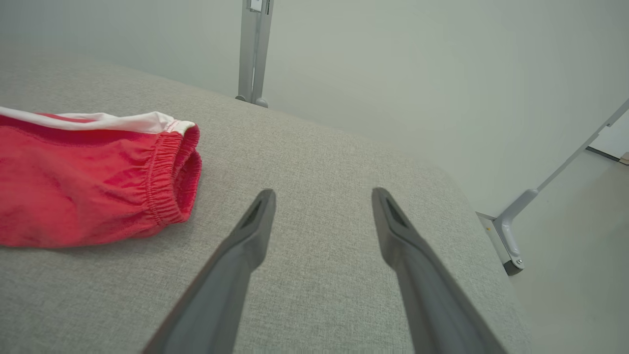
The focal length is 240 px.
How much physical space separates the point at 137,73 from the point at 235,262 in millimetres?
459

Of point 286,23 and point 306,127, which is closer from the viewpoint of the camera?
point 306,127

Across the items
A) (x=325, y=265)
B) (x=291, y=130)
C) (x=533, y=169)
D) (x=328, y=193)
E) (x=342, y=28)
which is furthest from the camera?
(x=533, y=169)

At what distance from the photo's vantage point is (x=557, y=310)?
2.781ft

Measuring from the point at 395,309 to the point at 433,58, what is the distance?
56.7cm

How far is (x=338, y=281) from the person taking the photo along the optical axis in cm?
21.8

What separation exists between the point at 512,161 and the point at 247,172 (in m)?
0.797

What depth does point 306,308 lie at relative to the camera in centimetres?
19.5

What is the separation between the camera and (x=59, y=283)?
16.0 cm

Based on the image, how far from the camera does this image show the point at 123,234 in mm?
171

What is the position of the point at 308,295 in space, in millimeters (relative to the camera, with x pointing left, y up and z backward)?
(4, -100, -202)

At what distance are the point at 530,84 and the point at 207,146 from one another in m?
0.742

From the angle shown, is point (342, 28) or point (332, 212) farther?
point (342, 28)

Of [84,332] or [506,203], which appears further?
[506,203]

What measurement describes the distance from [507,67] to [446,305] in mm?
715

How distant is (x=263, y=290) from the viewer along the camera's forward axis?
195 mm

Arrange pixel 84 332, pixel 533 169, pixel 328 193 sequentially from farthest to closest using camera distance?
pixel 533 169
pixel 328 193
pixel 84 332

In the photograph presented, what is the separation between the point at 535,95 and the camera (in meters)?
0.585

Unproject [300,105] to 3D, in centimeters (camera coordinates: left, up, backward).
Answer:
(3.5, 19.3, -66.9)

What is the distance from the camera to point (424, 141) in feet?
2.272

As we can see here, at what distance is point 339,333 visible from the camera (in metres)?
0.188

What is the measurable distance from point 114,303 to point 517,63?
80.9cm

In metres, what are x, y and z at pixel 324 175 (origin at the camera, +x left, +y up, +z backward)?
(-0.015, 0.001, -0.321)
